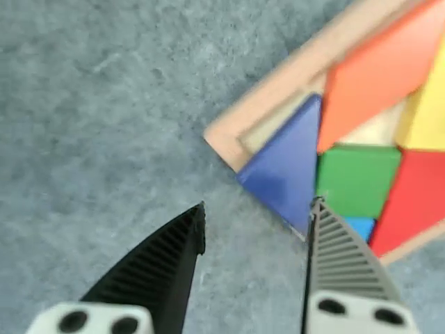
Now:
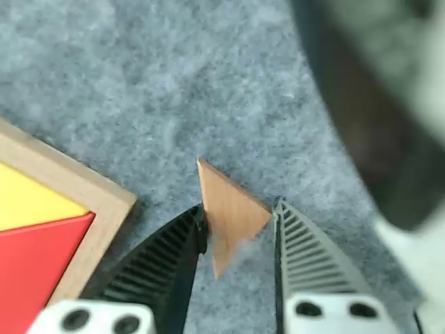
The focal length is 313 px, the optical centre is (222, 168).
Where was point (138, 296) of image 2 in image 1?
on the gripper
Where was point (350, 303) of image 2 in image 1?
on the gripper
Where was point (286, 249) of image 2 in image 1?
on the gripper
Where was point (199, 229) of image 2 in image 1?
on the gripper
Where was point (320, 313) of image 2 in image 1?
on the gripper
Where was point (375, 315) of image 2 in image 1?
on the gripper
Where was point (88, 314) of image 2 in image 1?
on the gripper
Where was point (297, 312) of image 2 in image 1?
on the gripper
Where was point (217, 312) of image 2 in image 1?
out of view
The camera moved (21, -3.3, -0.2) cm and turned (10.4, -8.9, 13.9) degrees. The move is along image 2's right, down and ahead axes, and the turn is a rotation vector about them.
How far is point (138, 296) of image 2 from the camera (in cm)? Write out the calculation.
Same point in image 1: it moves with the camera, so can't triangulate
Estimated depth ≈ 8.2 cm
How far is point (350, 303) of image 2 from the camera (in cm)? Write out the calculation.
Same point in image 1: it moves with the camera, so can't triangulate
Estimated depth ≈ 7.4 cm
